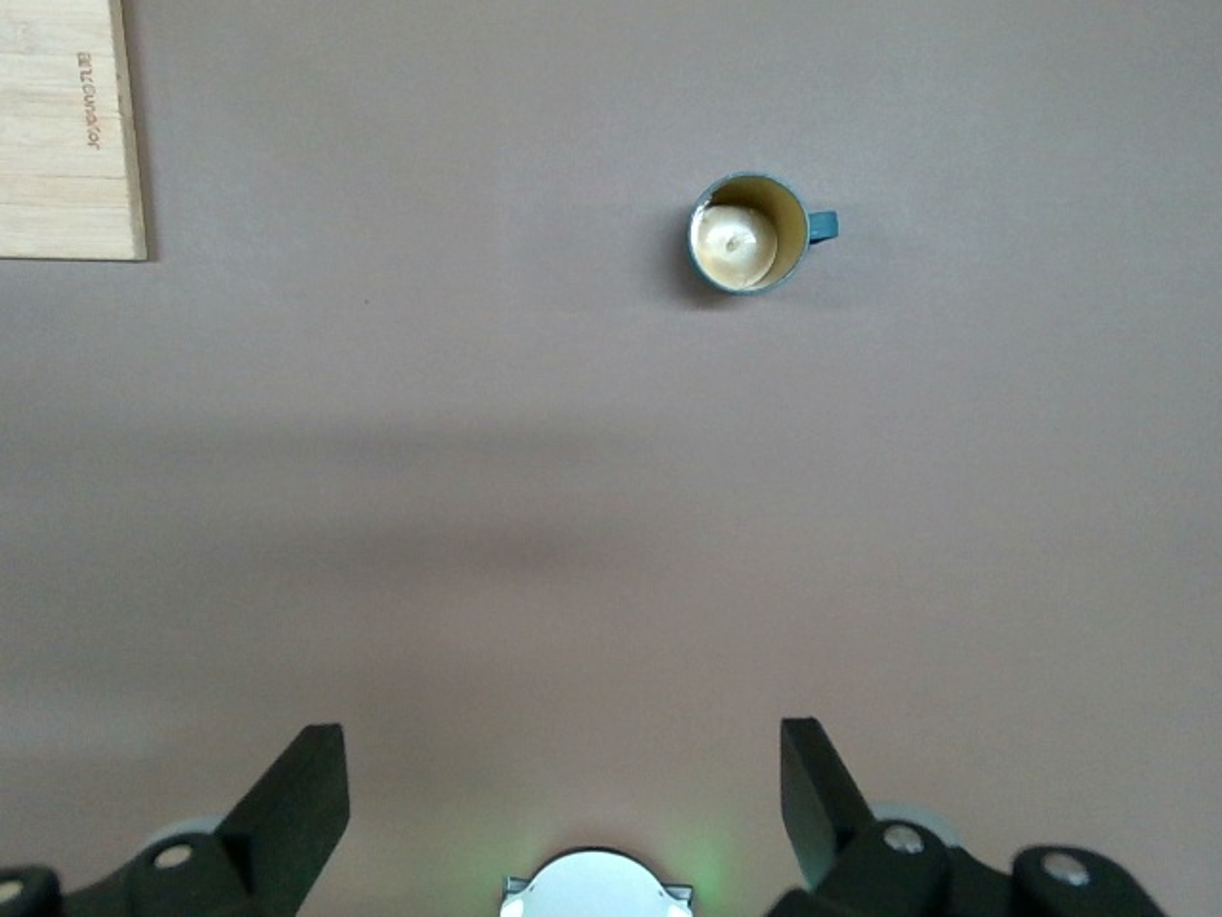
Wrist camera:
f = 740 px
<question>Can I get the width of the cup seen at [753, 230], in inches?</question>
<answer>Looks like 3.7 in.</answer>
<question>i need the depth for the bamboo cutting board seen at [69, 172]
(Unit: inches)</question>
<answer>Approximately 23.1 in.</answer>
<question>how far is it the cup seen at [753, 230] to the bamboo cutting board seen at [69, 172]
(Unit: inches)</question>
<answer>roughly 21.7 in</answer>
